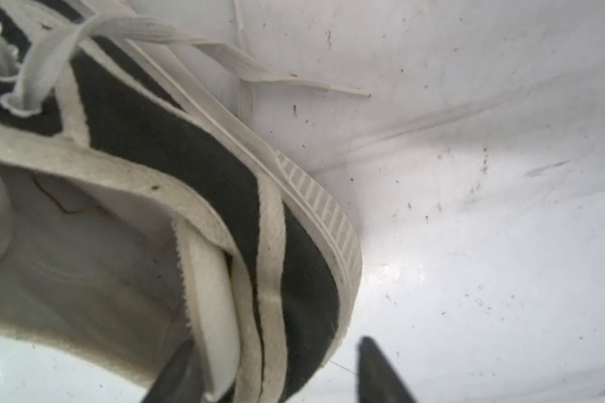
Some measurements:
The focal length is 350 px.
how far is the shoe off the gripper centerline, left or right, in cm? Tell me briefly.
About 4.6 centimeters left, I think.
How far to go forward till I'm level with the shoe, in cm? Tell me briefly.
It's 1.0 centimeters.
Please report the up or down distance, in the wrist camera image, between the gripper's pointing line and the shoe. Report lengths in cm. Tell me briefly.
A correction of 5.4 centimeters up.
